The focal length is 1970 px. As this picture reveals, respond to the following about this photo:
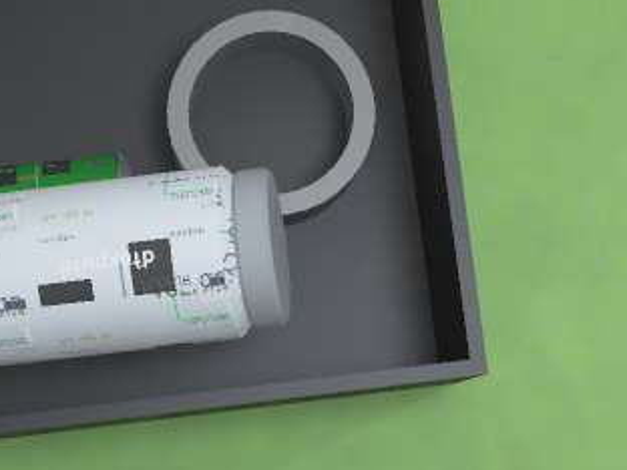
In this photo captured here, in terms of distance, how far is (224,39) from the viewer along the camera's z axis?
903 mm

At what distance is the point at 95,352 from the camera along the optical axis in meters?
0.822

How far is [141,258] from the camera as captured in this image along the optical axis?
79.4cm

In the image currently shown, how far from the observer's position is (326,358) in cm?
93.7

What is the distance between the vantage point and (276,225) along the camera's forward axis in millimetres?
824

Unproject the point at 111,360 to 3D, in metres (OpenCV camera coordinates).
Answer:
(-0.096, 0.060, 0.932)

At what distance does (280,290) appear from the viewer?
80.9 cm

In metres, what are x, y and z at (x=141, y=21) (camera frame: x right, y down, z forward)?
(-0.083, -0.104, 0.950)

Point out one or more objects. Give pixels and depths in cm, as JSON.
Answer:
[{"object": "jar", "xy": [123, 264], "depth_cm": 79.4}]

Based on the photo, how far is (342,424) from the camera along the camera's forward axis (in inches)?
36.87

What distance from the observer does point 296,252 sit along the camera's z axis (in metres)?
0.942
